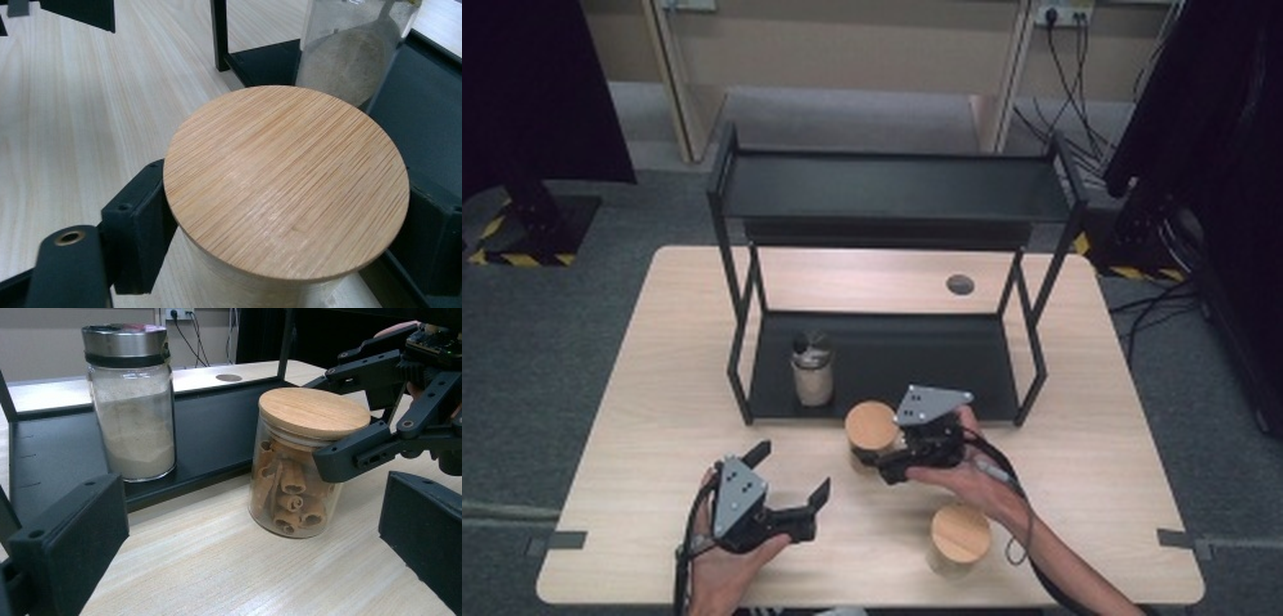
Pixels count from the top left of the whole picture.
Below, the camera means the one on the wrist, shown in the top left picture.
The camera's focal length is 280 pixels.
Is the round bamboo lid at (x=286, y=180) small enough across to fit a 4 centimeters opening?
nope

